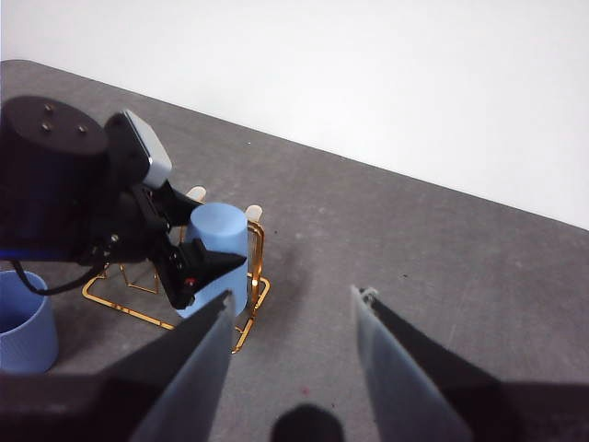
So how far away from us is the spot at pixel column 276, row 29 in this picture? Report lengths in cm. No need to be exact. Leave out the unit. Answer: 76
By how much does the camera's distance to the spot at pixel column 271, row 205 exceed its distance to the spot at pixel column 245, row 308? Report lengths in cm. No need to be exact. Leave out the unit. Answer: 17
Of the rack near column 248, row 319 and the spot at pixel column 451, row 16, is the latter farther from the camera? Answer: Yes.
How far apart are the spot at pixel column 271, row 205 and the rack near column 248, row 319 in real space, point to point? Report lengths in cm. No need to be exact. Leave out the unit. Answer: 24
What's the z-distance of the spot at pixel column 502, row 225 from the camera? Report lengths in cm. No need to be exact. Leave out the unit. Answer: 80
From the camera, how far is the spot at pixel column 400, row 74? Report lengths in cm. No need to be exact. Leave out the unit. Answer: 75
